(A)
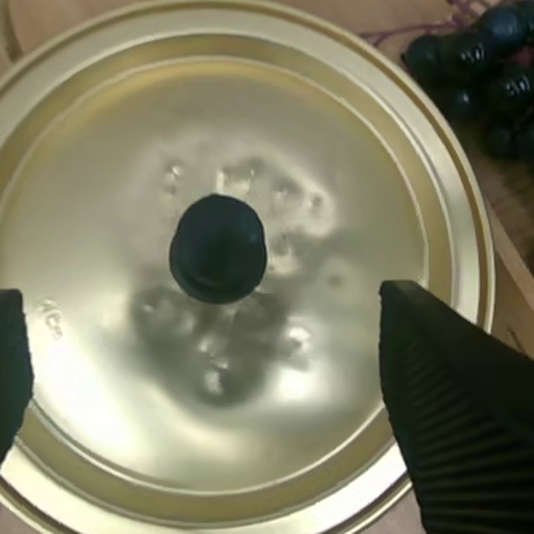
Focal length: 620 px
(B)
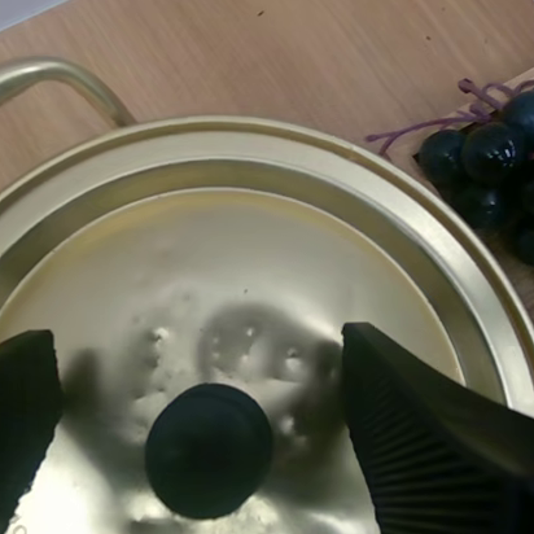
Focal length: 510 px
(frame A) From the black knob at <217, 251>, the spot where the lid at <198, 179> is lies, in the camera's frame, 9 millimeters left, 18 millimeters up and 33 millimeters forward.
